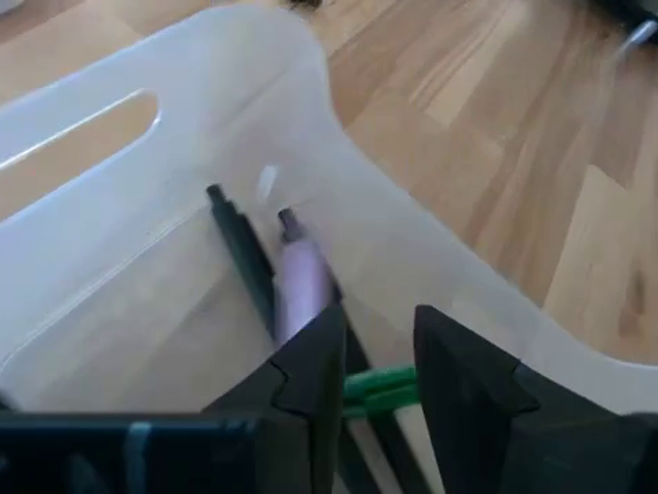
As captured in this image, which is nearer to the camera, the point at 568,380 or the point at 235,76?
the point at 568,380

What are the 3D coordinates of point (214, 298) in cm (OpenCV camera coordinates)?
(-4.4, 2.0, 17.2)

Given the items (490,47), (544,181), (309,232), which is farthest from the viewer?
(490,47)

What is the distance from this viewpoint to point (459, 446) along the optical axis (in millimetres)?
75

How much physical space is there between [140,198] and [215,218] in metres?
0.03

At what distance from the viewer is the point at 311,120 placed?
22.7 centimetres

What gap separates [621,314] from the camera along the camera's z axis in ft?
0.76

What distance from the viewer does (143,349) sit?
0.16 metres

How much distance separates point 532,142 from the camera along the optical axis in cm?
27.2

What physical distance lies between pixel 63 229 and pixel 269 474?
0.16 meters

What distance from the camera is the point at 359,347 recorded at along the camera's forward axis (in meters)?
0.18

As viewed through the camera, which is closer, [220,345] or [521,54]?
[220,345]

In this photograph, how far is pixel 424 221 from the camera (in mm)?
219

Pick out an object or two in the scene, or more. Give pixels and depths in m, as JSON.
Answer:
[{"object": "lilac pen", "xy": [303, 305], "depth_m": 0.165}]

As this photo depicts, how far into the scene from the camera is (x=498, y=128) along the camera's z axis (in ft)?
0.88

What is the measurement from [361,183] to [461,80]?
4.59 inches

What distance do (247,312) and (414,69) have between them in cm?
18.4

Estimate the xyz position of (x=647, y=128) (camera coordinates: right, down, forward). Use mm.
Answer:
(237, -88, 319)
